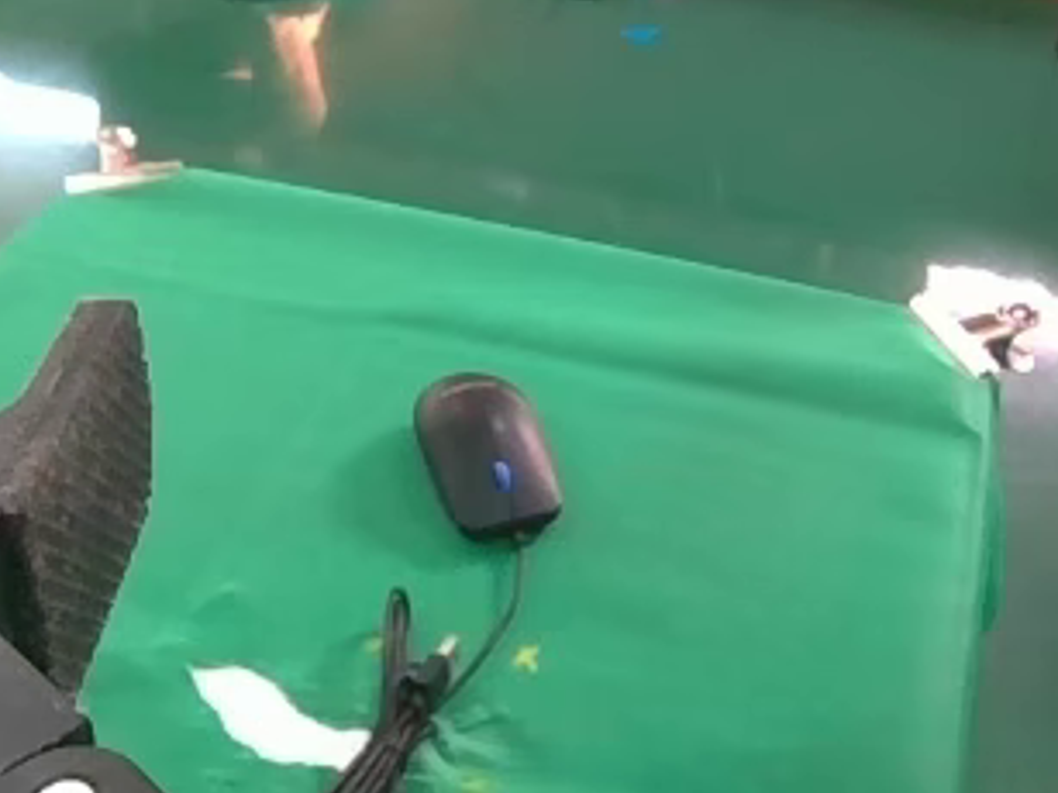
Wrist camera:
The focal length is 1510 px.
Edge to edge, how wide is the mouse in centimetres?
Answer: 5.6 cm.
